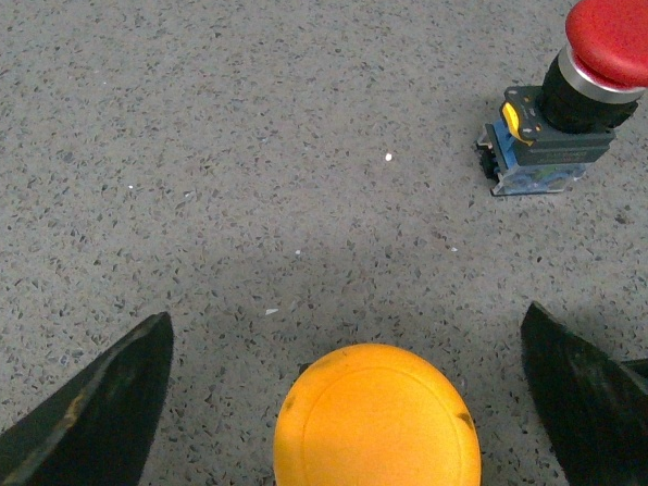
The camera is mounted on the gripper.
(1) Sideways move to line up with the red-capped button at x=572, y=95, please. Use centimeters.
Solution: Right 8.1 cm.
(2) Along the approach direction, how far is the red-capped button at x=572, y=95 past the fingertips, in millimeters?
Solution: Around 68 mm.
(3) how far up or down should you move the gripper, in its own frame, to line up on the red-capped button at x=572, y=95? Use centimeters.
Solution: Up 3.5 cm.
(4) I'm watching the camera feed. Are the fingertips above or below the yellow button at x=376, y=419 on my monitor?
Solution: Above.
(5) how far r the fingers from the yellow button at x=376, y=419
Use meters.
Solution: Around 0.028 m.
